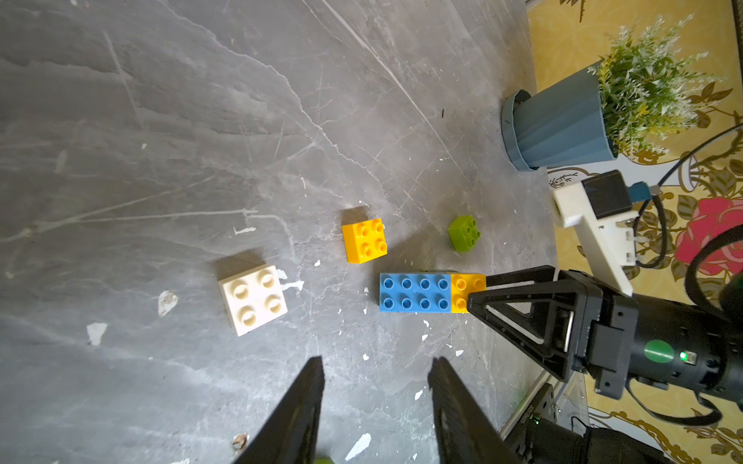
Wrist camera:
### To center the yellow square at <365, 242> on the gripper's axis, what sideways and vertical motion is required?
0.6 cm left / 2.2 cm down

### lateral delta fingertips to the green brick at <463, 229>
10.8 cm right

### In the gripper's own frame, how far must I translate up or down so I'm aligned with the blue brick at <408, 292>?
6.6 cm down

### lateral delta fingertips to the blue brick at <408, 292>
3.2 cm right

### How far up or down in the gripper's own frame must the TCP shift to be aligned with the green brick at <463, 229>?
5.5 cm down

